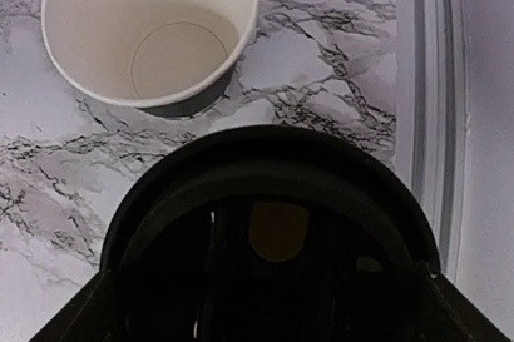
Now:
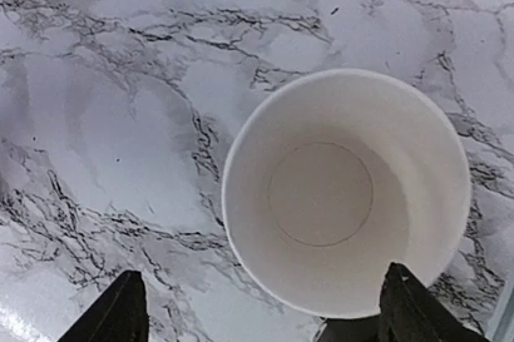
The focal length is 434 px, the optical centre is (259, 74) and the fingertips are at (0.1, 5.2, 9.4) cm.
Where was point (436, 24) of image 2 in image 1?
out of view
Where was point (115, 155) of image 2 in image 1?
[1, 91]
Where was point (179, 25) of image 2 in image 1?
out of view
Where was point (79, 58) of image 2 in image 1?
out of view
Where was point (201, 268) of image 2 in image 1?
[92, 169]
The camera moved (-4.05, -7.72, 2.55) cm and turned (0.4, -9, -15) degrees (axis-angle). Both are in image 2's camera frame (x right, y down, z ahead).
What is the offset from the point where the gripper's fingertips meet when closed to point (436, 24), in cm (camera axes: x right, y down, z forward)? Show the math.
Match in image 1: out of view, so can't triangulate
Estimated depth ~ 27.3 cm
Right of the camera ~ 11.9 cm
Down from the camera ~ -3.4 cm
From the fingertips = (right, down, depth) - fingertips = (11.9, -3.4, 27.3) - (0.1, 5.2, 9.4) = (11.8, -8.6, 17.9) cm
Is that point where the fingertips would close? no
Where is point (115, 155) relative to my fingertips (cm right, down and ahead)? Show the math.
Match in image 1: (1, 91)
Lens distortion: too large to triangulate
Estimated depth ~ 25.6 cm
Right of the camera ~ -8.9 cm
Down from the camera ~ 5.0 cm
From the fingertips = (right, down, depth) - fingertips = (-8.9, 5.0, 25.6) - (0.1, 5.2, 9.4) = (-9.0, -0.2, 16.2) cm
Is that point where the fingertips would close? no
